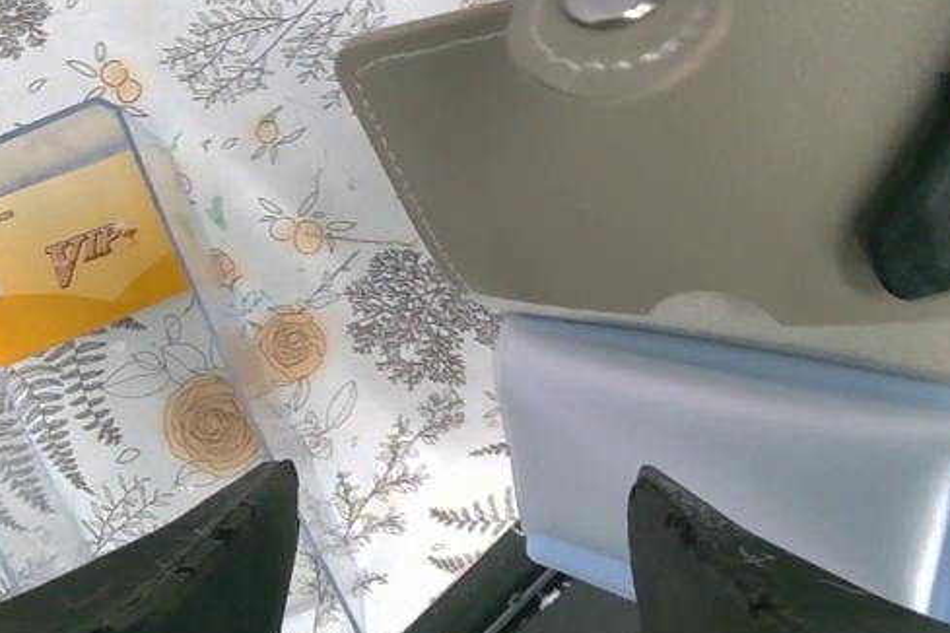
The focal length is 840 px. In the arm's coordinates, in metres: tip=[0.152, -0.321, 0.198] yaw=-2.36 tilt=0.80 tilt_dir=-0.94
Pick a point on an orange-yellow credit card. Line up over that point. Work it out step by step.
Orange-yellow credit card: at (57, 251)
Going straight down, the gripper lands at: (395, 386)
Gap right in the picture: about -0.122 m
Gap up in the picture: about 0.052 m
Picture right, in the arm's axes = (cos(yaw), sin(yaw)) = (cos(-2.36), sin(-2.36)) = (-0.710, -0.704)
Picture up, in the arm's axes = (-sin(yaw), cos(yaw)) = (0.704, -0.710)
Move = gap right * picture right + gap up * picture up = -0.122 * (-0.710, -0.704) + 0.052 * (0.704, -0.710) = (0.123, 0.049) m
Target = tip + move = (0.152, -0.321) + (0.123, 0.049) = (0.275, -0.272) m
Length of the move = sqrt(0.123^2 + 0.049^2) = 0.132 m
Already lined up (within 0.02 m)? 0.132 >= 0.02, so no
